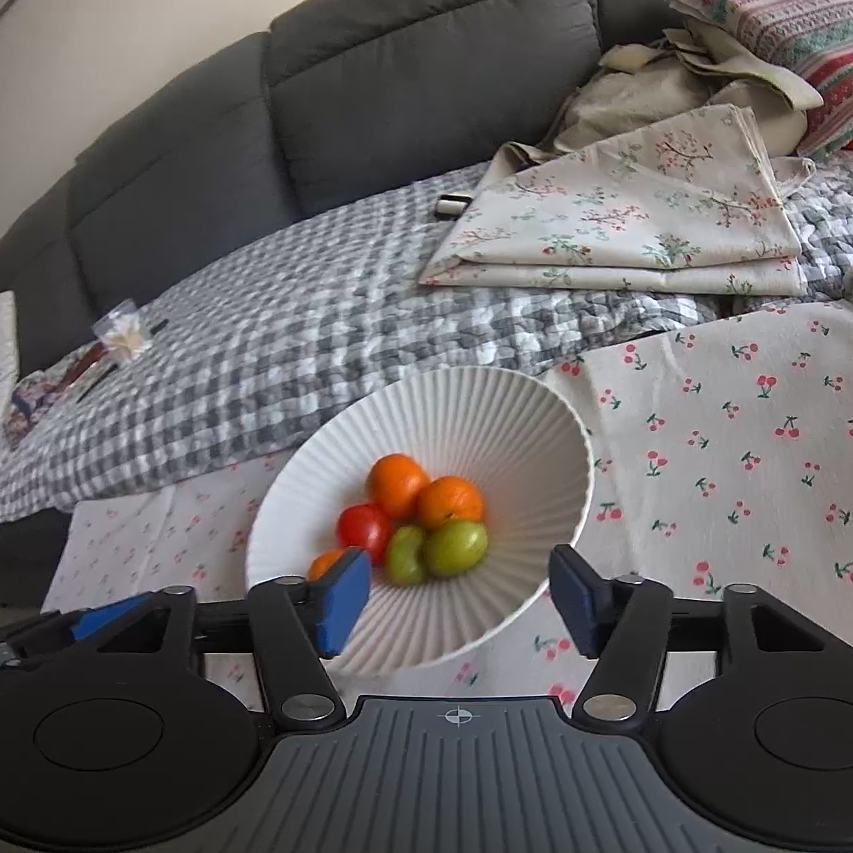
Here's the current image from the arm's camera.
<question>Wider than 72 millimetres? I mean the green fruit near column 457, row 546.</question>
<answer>no</answer>
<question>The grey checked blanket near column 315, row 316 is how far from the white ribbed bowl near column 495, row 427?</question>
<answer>about 0.236 metres</answer>
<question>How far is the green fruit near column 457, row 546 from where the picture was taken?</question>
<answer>about 0.260 metres</answer>
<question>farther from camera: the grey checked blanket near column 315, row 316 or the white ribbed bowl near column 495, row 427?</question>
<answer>the grey checked blanket</answer>
